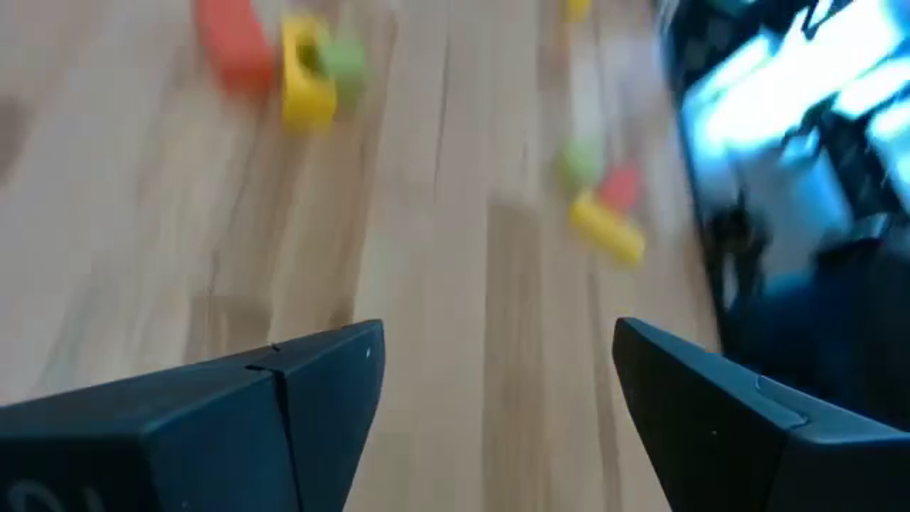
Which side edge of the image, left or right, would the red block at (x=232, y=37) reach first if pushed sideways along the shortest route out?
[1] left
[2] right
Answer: 1
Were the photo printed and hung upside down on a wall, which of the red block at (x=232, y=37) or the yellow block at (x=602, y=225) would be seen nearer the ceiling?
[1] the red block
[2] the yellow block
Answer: 2
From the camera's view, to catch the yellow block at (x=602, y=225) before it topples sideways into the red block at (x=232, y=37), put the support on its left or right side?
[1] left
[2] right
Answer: 1
